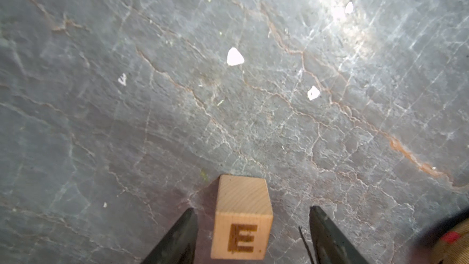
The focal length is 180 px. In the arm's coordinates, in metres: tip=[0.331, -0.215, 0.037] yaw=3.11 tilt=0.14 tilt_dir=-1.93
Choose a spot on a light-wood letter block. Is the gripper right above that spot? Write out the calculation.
Light-wood letter block: at (243, 213)
Where the gripper would land: (253, 216)
Gap right in the image ≈ -0.005 m
Gap up in the image ≈ 0.004 m
Image right, in the arm's axes = (cos(yaw), sin(yaw)) = (cos(3.11), sin(3.11)) = (-1.000, 0.032)
Image up, in the arm's axes = (-sin(yaw), cos(yaw)) = (-0.032, -1.000)
Move = gap right * image right + gap up * image up = -0.005 * (-1.000, 0.032) + 0.004 * (-0.032, -1.000) = (0.005, -0.004) m
Target = tip + move = (0.331, -0.215) + (0.005, -0.004) = (0.336, -0.219) m
Distance to move = sqrt(0.005^2 + (-0.004)^2) = 0.006 m
Lined up (within 0.02 m)? 0.006 < 0.02, so yes
